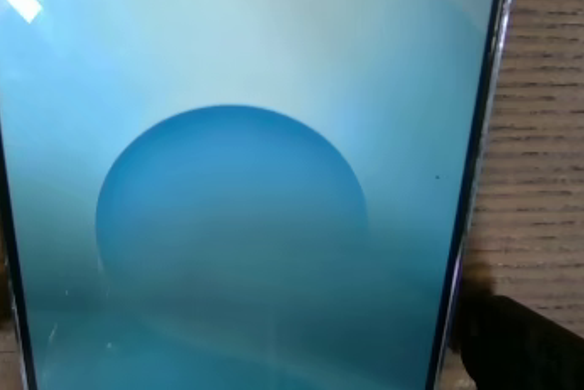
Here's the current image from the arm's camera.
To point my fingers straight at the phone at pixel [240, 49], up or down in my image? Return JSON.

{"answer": "up"}

